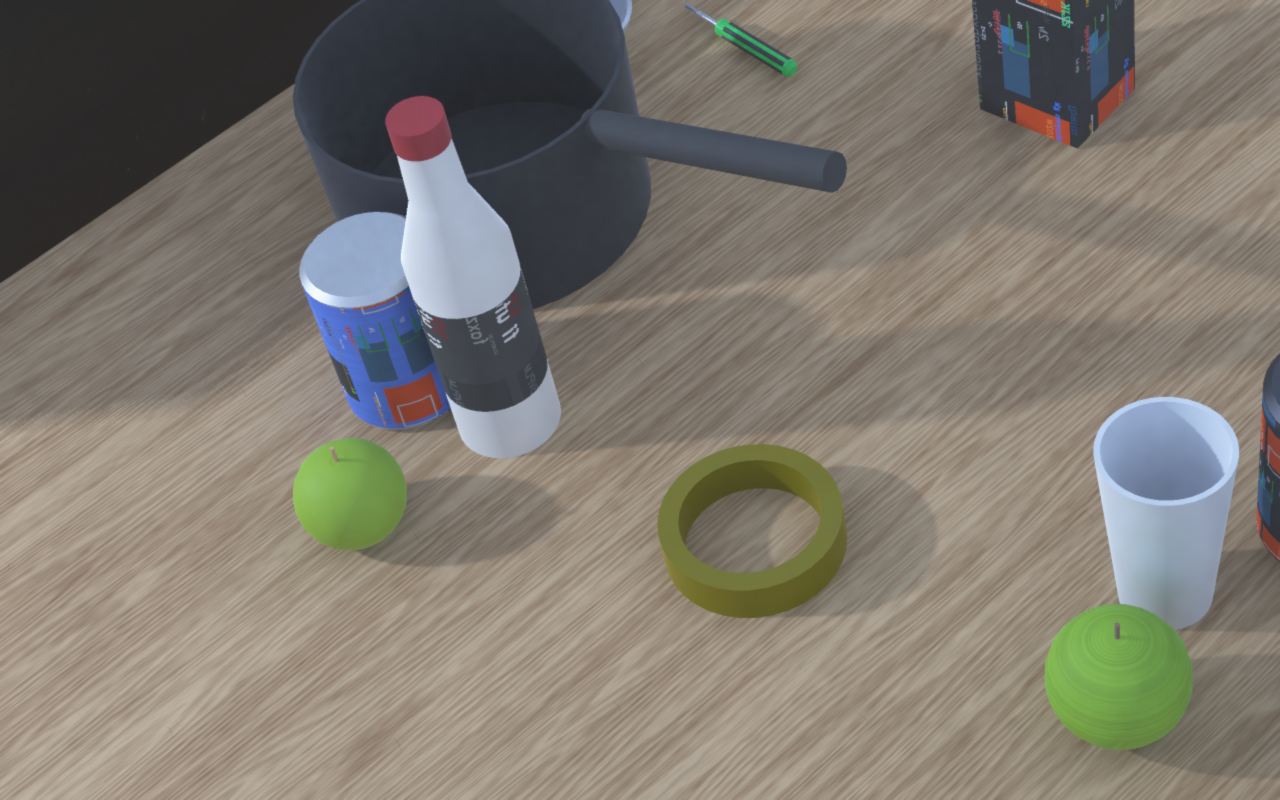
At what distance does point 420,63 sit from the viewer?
1473mm

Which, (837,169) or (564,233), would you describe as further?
(564,233)

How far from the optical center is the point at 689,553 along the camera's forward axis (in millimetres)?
1211

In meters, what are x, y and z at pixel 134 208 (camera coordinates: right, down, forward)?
(-0.329, -0.125, 1.507)

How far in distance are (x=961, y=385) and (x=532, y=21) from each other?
0.38 meters

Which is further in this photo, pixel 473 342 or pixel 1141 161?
pixel 1141 161

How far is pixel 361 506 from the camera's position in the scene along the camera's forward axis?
124.3cm

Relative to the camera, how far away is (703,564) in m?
1.20

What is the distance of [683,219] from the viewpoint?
141.5 cm

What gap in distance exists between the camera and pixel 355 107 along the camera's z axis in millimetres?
1452

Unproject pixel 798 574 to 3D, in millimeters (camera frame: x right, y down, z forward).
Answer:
(81, 90, 1190)

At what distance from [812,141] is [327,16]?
1.325 ft

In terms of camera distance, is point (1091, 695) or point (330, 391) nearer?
point (1091, 695)

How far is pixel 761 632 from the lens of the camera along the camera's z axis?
119.9 centimetres

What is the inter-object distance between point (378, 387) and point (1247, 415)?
0.48 m

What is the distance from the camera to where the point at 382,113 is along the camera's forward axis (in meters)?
1.48

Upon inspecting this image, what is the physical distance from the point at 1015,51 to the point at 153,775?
0.65m
